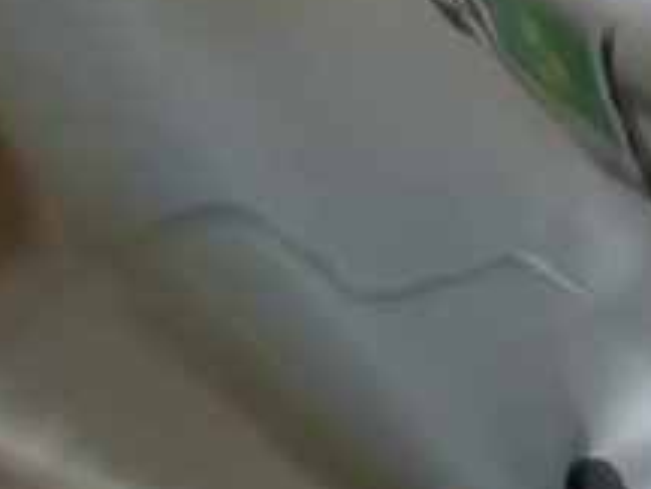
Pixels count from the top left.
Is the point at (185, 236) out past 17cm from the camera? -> yes
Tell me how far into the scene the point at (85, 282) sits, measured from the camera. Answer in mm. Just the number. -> 300
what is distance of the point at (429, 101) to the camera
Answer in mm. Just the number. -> 330
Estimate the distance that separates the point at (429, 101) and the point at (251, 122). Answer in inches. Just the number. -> 2.4
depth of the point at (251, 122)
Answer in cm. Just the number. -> 31.0
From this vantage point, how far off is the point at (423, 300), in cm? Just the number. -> 32.6
